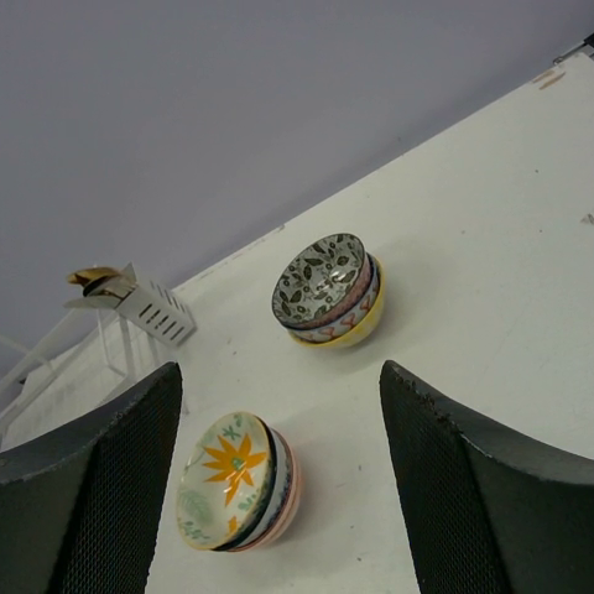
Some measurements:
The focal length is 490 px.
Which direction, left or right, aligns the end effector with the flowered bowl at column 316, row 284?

right

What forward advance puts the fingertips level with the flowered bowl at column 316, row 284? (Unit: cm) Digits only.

28.7

